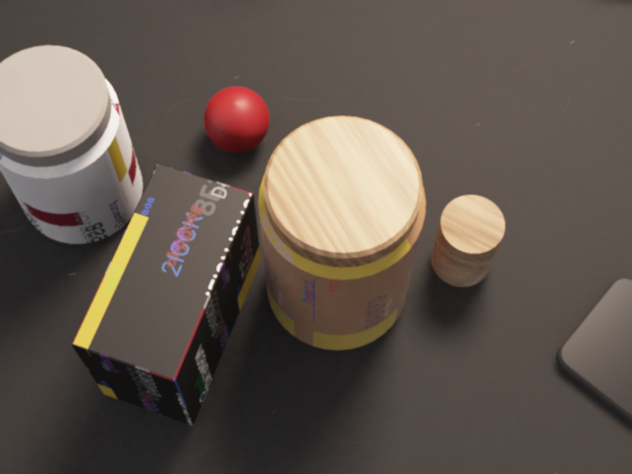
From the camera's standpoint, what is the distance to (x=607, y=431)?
22.93 inches

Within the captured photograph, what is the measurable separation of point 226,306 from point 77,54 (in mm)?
155

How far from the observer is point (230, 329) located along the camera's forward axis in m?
0.598

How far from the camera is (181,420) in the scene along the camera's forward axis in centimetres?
58.0

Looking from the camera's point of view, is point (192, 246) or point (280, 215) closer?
point (280, 215)

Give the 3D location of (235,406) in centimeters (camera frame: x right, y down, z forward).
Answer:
(-4.5, 9.5, 58.7)

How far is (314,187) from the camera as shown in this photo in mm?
493

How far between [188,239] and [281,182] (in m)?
0.066

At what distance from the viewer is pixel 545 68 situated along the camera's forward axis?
679 millimetres

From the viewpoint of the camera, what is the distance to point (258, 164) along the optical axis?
2.130ft

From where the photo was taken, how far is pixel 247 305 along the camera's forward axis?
0.611 meters

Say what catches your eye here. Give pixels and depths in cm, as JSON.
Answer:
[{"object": "ball", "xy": [236, 119], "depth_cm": 61.9}]

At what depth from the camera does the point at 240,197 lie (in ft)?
1.772

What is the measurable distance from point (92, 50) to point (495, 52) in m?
0.262

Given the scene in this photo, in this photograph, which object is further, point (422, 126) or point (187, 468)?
point (422, 126)

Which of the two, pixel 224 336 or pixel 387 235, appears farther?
pixel 224 336

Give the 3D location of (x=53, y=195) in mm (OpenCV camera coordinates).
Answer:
(-140, -22, 561)

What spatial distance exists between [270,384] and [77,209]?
14.5 centimetres
